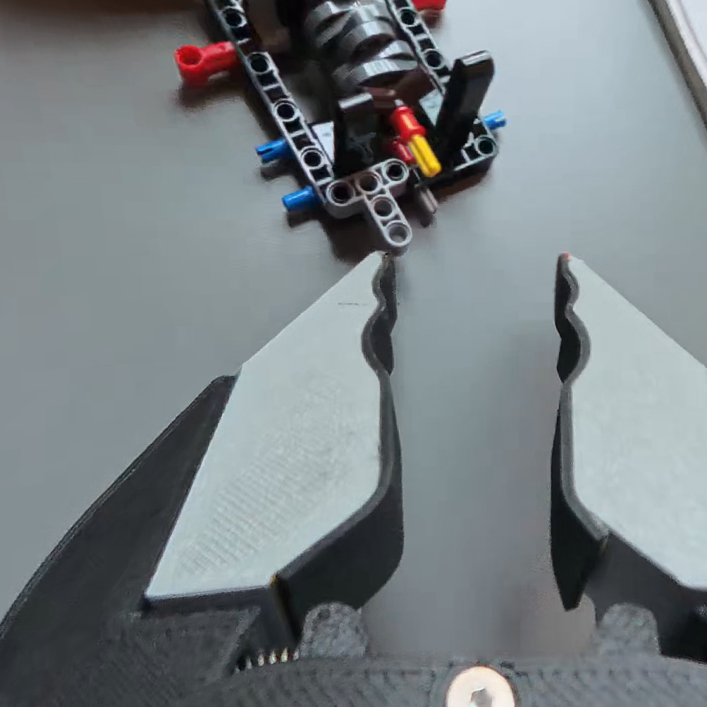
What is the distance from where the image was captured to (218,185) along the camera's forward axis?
0.166m

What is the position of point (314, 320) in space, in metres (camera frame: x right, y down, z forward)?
(-0.006, -0.007, 0.111)

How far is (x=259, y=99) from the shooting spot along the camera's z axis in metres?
0.172

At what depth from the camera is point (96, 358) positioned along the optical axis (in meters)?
0.155

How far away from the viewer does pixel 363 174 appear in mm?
152

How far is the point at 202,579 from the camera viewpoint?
71 millimetres

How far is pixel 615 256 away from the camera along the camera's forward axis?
162mm

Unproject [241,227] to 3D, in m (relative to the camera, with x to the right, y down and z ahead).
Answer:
(-0.028, -0.036, 0.163)

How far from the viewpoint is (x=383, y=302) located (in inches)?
4.51

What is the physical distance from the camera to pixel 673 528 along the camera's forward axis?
0.064 m

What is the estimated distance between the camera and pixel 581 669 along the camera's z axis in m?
0.051
